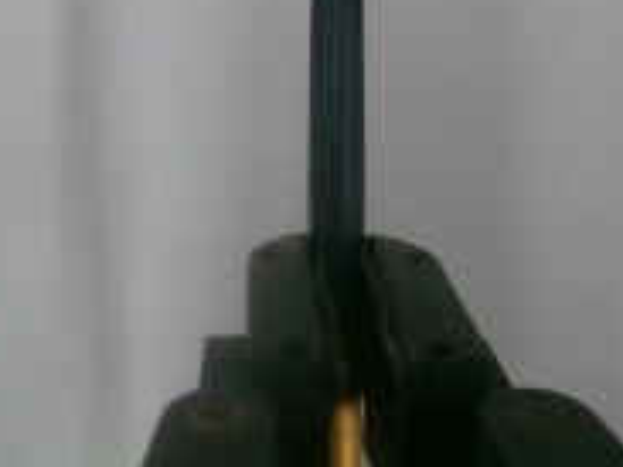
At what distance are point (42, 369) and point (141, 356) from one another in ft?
0.068

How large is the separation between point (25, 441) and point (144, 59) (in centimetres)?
8.5

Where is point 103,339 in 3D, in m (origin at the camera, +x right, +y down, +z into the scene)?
(-0.045, 0.023, 0.156)

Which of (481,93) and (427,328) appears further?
(481,93)

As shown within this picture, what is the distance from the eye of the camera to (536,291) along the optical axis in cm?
17.8

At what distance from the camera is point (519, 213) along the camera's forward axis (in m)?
0.177

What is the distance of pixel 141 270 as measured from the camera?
6.21 inches

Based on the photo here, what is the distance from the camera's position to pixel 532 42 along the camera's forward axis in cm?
17.8

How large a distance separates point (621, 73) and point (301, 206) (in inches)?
3.35

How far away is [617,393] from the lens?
7.15 inches

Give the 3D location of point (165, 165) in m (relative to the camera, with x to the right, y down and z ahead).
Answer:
(-0.032, -0.015, 0.160)

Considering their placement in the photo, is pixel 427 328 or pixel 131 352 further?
pixel 131 352

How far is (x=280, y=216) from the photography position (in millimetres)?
165

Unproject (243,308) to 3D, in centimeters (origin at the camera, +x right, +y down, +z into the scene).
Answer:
(-1.5, 1.7, 16.2)

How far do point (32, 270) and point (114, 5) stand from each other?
0.196 ft

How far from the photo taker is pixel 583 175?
0.181m

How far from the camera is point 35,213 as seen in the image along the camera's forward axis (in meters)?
0.153

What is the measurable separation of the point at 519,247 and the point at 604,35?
0.181ft

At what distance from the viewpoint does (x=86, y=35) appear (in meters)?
0.157
